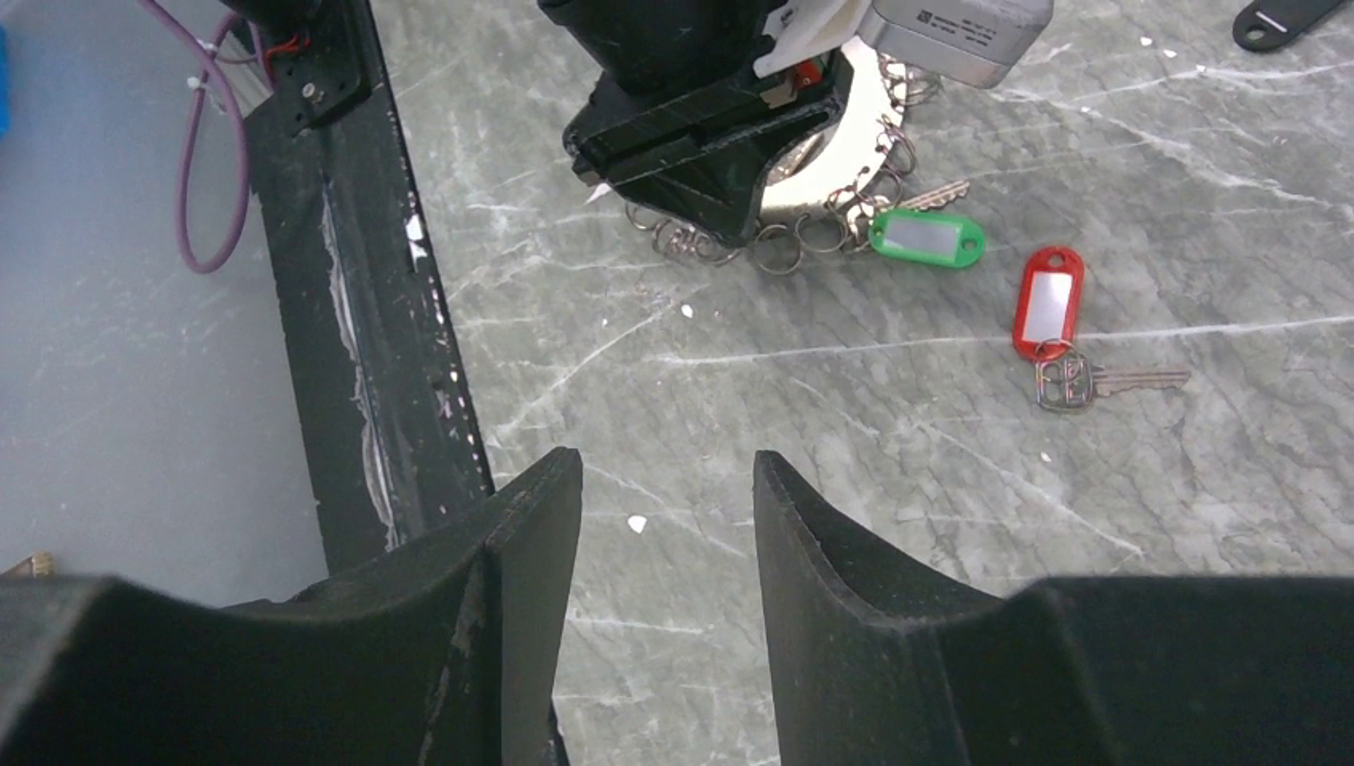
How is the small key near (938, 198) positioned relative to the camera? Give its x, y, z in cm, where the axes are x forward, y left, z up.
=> 30.8, -11.1, 8.1
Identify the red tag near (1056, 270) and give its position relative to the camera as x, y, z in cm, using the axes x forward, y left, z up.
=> 28.3, -15.1, 4.5
